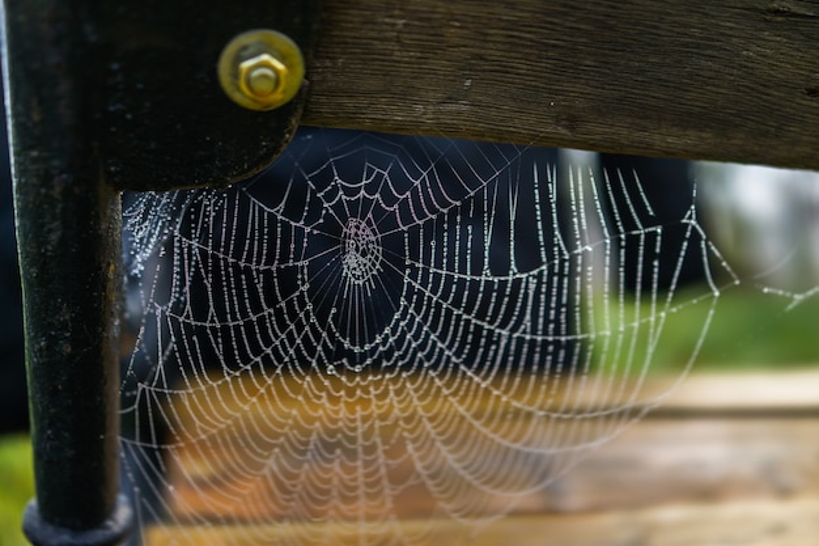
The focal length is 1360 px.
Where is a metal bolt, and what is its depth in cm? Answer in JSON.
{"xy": [261, 70], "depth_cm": 38.2}
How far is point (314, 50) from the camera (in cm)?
39.3
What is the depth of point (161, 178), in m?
0.397
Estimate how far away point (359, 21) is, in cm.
39.3
